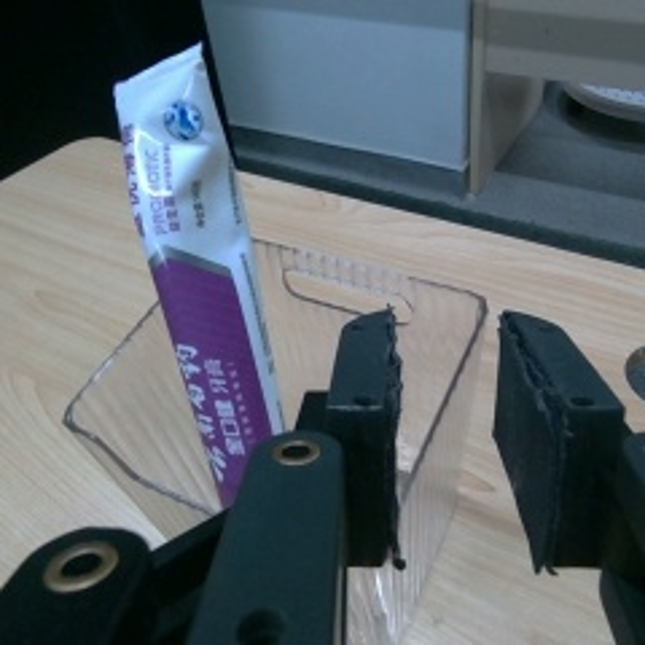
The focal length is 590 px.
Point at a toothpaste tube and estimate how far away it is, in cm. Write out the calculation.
Pixel: (186, 200)
Endpoints: (157, 289), (250, 263)
Apparent size = √((250 - 157)² + (289 - 263)²) = 97 px
True size ≈ 3.3 cm
Distance from the camera = focal length × true size / apparent size = 590 × 3.3 / 97 = 20.1 cm
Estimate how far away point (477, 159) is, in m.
1.485
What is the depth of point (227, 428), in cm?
20.8
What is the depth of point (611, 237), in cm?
139.2
